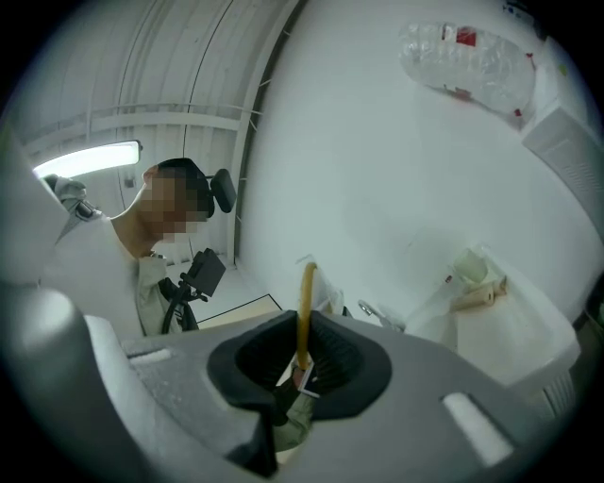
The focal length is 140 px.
Q: Let me know the depth of the spot at pixel <239, 178>. In centimetres, please. Number only.
A: 143.5
Q: distance camera the spot at pixel <203, 159>
In centimetres, please. Number only.
A: 117.6
Q: Need the closer of the spot at pixel <284, 267> and the spot at pixel <263, 259> to the camera.
A: spot at pixel <284, 267>
Q: I'd like the distance from the camera to the spot at pixel <250, 267>. In centimetres, please. Number only.
A: 181.0
Q: Measure the straight-line distance from the spot at pixel <239, 178> to the spot at pixel <250, 267>. In centimetres, please. Number only.
A: 111.0
